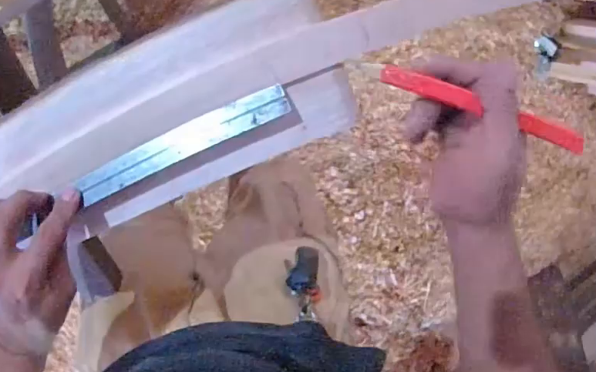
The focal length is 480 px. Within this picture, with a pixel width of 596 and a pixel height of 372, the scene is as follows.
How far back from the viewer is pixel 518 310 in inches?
12.53

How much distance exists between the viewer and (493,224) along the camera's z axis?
29.4cm

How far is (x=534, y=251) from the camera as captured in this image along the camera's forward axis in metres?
1.372

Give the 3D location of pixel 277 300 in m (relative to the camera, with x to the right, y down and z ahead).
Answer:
(-0.024, 0.131, 0.535)

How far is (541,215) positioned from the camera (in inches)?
53.04

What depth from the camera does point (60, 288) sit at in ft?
1.195

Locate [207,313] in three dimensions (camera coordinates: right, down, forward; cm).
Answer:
(-10.4, 14.4, 52.2)

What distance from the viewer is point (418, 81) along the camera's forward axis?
305mm

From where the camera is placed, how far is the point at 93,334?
0.548 metres

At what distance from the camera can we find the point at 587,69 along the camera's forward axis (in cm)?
117.2

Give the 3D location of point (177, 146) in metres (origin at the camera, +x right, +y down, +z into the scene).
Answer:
(-0.094, -0.033, 0.367)

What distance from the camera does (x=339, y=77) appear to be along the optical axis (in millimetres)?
380
